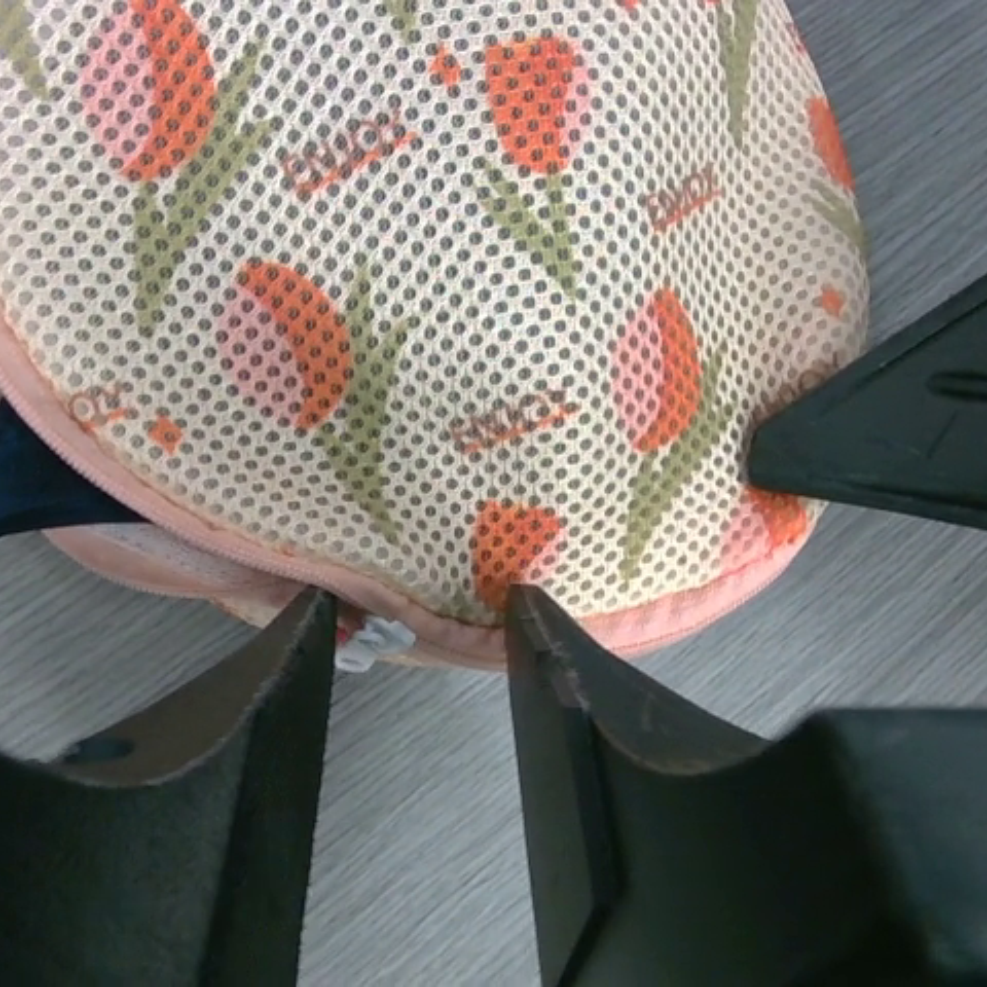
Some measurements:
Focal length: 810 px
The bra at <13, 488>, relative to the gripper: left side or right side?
Left.
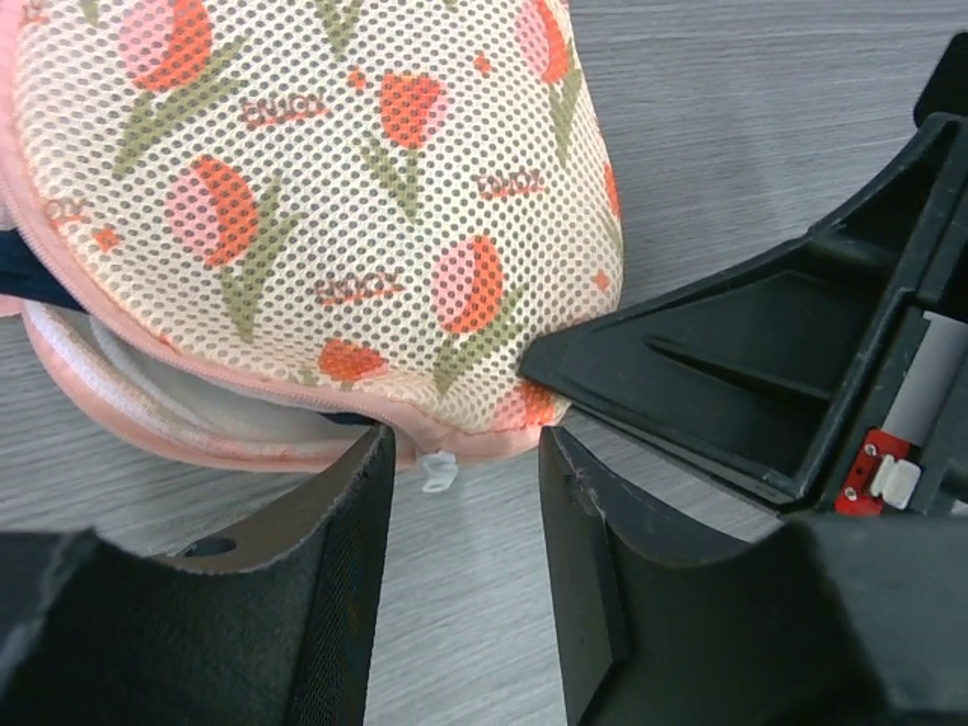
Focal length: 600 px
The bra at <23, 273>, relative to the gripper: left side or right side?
Left.
